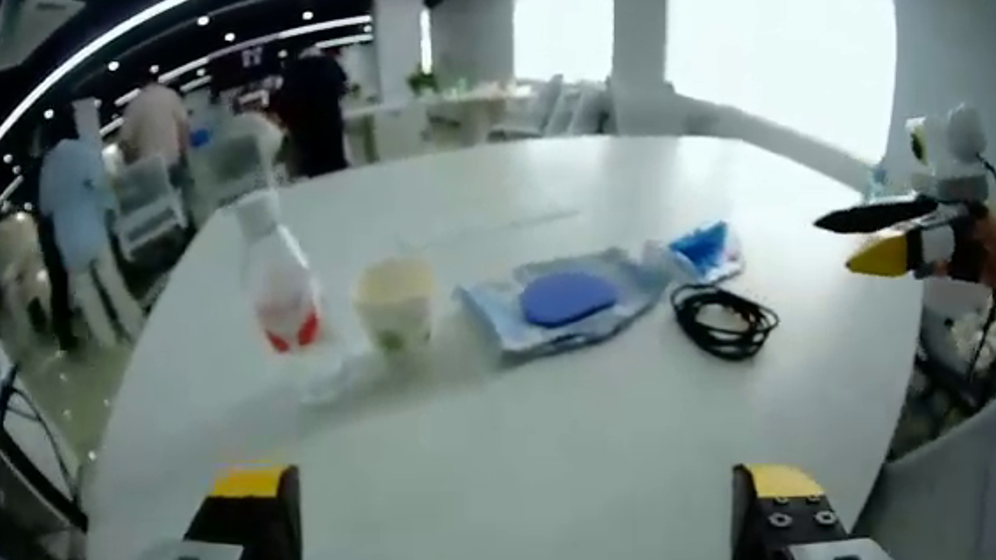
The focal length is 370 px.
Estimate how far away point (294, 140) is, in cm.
207.1
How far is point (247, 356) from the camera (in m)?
0.32
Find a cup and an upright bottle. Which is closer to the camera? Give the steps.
Cup: pixel (398, 303), depth ≈ 25.8 cm
Upright bottle: pixel (278, 277), depth ≈ 21.1 cm
Depths: 21.1 < 25.8
Closer to the camera: upright bottle
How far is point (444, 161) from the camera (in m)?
0.92
